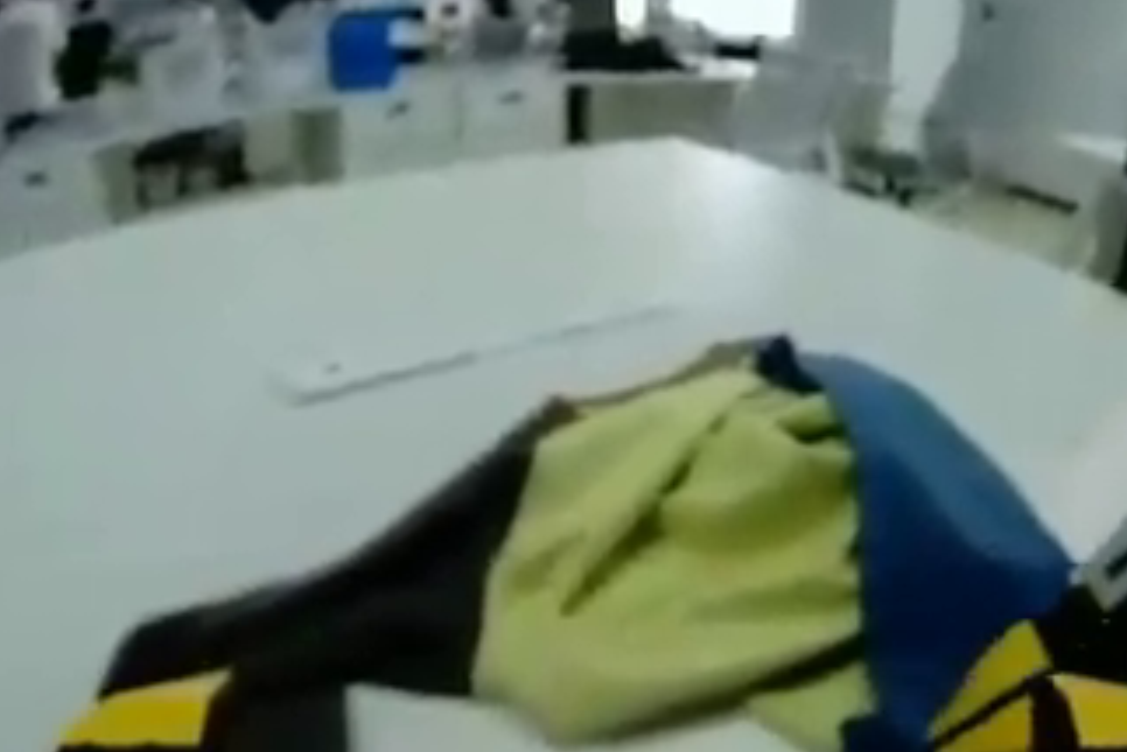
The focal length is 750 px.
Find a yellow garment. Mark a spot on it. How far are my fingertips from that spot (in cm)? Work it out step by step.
Where the fingertips would meet: at (618, 666), depth ≈ 12.4 cm
Yellow garment: at (670, 571), depth ≈ 31.1 cm
Ahead = object depth - fingertip depth = 31.1 - 12.4 = 18.7 cm
Right of the fingertips ≈ 1.9 cm
Down from the fingertips ≈ 3.2 cm
Distance = sqrt(ahead^2 + right^2 + down^2) = sqrt(18.7^2 + 1.9^2 + 3.2^2) = 19.1 cm
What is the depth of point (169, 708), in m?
0.09
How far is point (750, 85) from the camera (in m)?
2.52
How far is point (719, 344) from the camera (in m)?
0.51
